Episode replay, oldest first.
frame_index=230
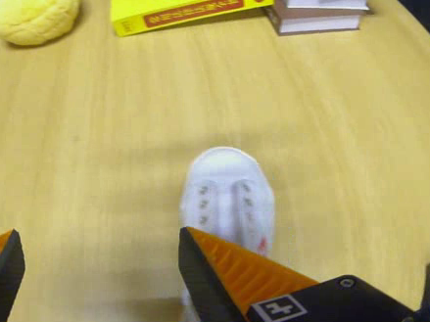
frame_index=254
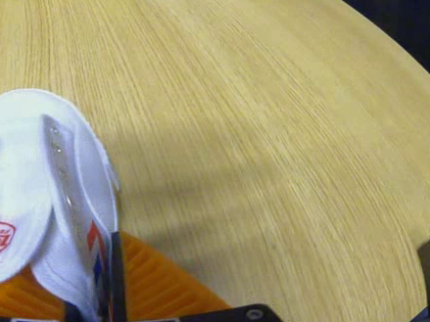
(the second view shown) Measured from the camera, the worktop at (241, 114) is 252 mm away.
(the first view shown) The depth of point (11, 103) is 410 mm.
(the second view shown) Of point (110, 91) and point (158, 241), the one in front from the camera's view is point (158, 241).
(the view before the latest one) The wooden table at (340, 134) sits 394 mm from the camera.
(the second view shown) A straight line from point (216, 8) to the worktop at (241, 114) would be 182 mm long.
